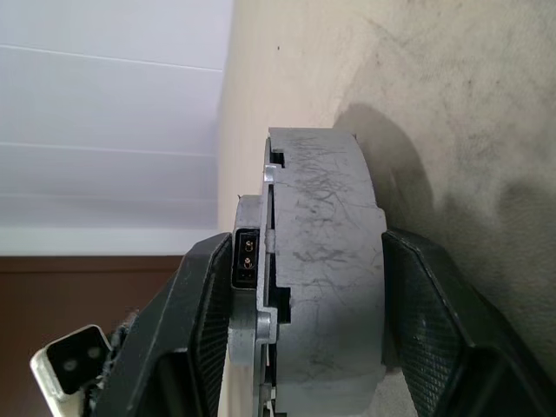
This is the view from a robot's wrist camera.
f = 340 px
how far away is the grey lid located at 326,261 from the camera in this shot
7.8 cm
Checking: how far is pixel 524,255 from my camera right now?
6.6 cm
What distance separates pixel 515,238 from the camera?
6.8 cm
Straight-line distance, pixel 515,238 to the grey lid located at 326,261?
3.8 cm
